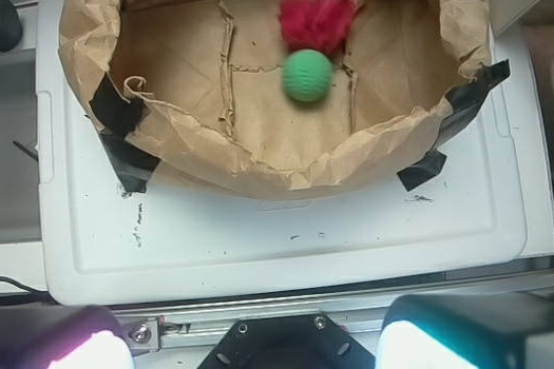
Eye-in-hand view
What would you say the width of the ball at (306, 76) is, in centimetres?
4.0
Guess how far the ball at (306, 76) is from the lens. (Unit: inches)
10.6
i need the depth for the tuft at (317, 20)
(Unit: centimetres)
26.1
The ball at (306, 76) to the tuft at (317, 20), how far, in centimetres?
4.3
